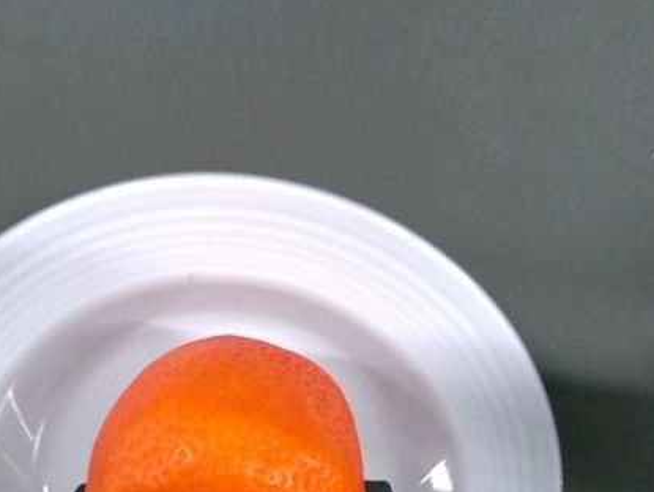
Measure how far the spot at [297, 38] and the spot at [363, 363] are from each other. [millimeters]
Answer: I get 106 mm.
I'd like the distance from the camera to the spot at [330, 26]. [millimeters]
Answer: It's roughly 199 mm from the lens.
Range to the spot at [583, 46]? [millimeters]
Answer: The camera is 208 mm from the spot at [583, 46].
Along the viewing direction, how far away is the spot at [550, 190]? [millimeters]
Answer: About 214 mm.
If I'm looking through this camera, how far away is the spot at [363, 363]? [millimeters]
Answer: 201 mm.
